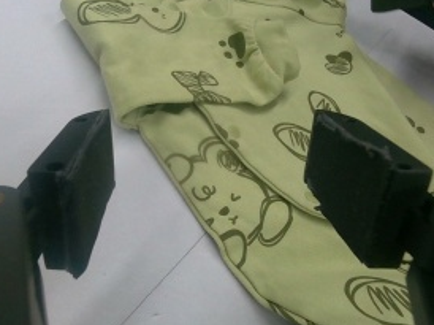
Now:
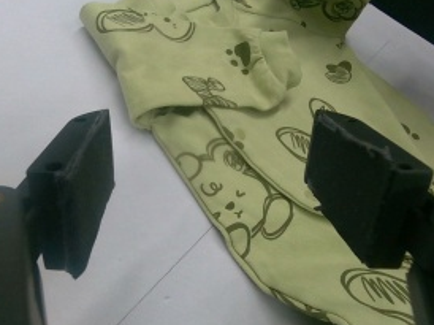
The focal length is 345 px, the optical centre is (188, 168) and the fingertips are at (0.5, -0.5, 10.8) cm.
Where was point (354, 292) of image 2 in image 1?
[359, 304]
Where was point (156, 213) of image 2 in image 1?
[144, 220]
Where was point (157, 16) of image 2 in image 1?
[145, 6]
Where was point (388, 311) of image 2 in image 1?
out of view
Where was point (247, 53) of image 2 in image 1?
[242, 44]
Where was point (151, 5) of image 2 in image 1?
out of view
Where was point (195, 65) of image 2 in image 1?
[186, 59]
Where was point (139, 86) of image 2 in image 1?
[124, 82]
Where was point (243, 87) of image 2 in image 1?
[237, 82]
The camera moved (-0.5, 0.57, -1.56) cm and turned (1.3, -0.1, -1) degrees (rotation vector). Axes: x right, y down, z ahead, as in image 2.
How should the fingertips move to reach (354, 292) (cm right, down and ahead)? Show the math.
Match in image 1: (359, 304)
Lens distortion: small
Corrected for the turn = (359, 304) rotated by (-1.3, 0.1, 1) degrees = (359, 316)
Parallax in y = 316 − 292 = 24 px
Pixels from centre = 316 − 168 = 148 px
Depth = (focal length × move down − pixels from centre × move ahead) ÷ parallax = (345 × 0.57 − 148 × (-1.56)) ÷ 24 = (196.65 − (-230.88)) ÷ 24 = 427.53 ÷ 24 = 17.8 cm
Right of the camera = (x − centre x) × depth ÷ focal length = (354 − 188) × 17.8 ÷ 345 = 8.6 cm
Down from the camera = (y − centre y) × depth ÷ focal length = (292 − 168) × 17.8 ÷ 345 = 6.4 cm
Offset = (right, down, depth) − fingertips = (8.6, 6.4, 17.8) − (0.5, -0.5, 10.8) = (8.1, 6.9, 7.0) cm
Between the fingers? no
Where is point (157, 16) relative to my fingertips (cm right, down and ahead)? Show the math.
Match in image 1: (145, 6)
Lens distortion: small
Corrected for the turn = (145, 6) rotated by (-1.3, 0.1, 1) degrees = (149, 15)
Parallax in x = 149 − 157 = -8 px, too small to triangulate
Depth ≈ 26.8 cm
Right of the camera = (x − centre x) × depth ÷ focal length = (157 − 188) × 26.8 ÷ 345 = -2.4 cm
Down from the camera = (y − centre y) × depth ÷ focal length = (16 − 168) × 26.8 ÷ 345 = -11.8 cm
Offset = (right, down, depth) − fingertips = (-2.4, -11.8, 26.8) − (0.5, -0.5, 10.8) = (-2.9, -11.3, 16.0) cm
Between the fingers? no
